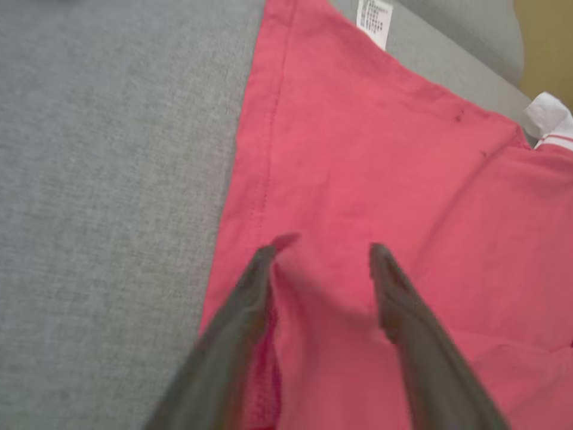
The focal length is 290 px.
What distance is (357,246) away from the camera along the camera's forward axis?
142mm

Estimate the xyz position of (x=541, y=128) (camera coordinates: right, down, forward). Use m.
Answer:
(0.245, -0.085, 0.252)

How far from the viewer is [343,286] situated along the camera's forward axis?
5.14 inches

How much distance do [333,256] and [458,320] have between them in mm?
85

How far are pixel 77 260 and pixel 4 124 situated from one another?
0.06m

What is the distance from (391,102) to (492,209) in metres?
0.10

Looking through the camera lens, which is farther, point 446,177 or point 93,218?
point 446,177

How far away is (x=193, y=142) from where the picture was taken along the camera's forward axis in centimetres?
13.6

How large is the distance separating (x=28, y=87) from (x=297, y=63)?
0.12 meters

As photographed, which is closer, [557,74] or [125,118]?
[125,118]

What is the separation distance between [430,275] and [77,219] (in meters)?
0.16

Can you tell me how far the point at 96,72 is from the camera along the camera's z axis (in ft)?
0.43

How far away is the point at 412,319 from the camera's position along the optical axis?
7.3 cm

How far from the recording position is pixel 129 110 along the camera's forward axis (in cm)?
13.1

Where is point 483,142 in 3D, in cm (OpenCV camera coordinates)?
(14.2, -5.3, 19.5)

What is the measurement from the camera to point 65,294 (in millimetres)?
104

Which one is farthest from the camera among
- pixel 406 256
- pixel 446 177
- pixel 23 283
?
pixel 446 177

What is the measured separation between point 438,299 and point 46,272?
17.2 centimetres

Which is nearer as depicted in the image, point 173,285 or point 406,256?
point 173,285

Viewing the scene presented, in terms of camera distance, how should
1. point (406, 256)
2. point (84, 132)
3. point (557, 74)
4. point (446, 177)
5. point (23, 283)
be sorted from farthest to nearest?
point (557, 74)
point (446, 177)
point (406, 256)
point (84, 132)
point (23, 283)

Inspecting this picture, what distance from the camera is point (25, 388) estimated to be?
3.69 inches

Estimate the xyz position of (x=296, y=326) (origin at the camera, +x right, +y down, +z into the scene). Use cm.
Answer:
(0.4, 4.6, 11.9)

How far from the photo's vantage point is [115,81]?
0.436ft
